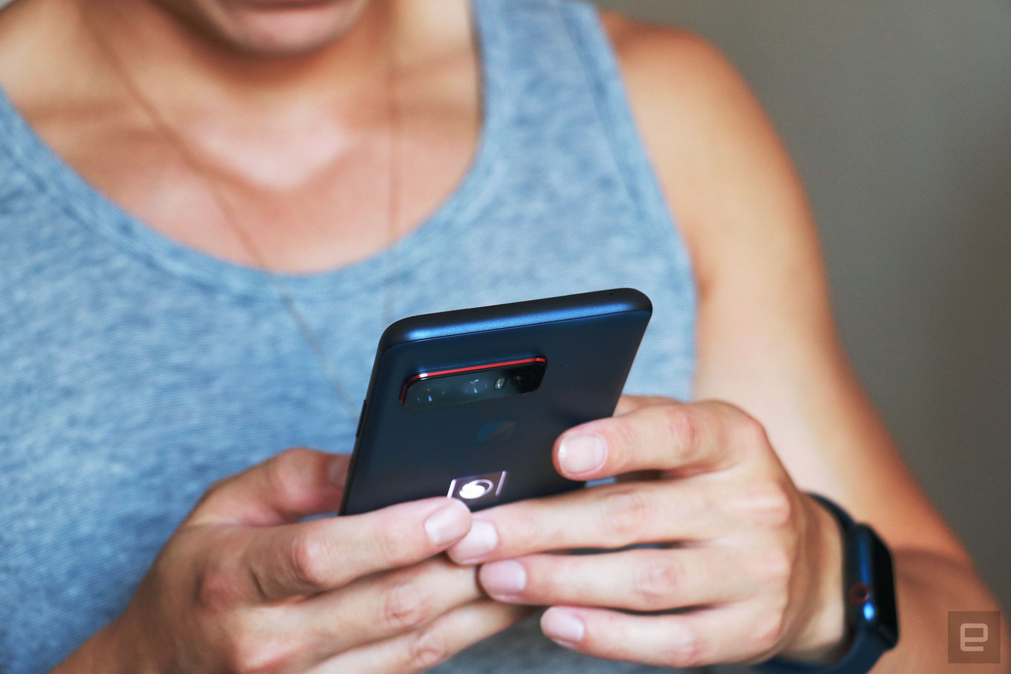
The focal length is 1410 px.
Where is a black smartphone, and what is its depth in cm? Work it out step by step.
Pixel: (489, 398)
Endpoints: (343, 492), (650, 310)
Apparent size = sqrt((650 - 343)**2 + (492 - 310)**2) = 357 px
Actual size ~ 9.2 cm
Depth = focal length * actual size / apparent size = 1410 * 9.2 / 357 = 36.3 cm
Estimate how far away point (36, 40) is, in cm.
51.1
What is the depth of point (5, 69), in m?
0.507
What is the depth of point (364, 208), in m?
0.522
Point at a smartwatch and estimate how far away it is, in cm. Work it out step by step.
Pixel: (858, 601)
Endpoints: (842, 672), (870, 528)
Apparent size = sqrt((870 - 842)**2 + (672 - 528)**2) = 147 px
Actual size ~ 4.9 cm
Depth = focal length * actual size / apparent size = 1410 * 4.9 / 147 = 47.0 cm
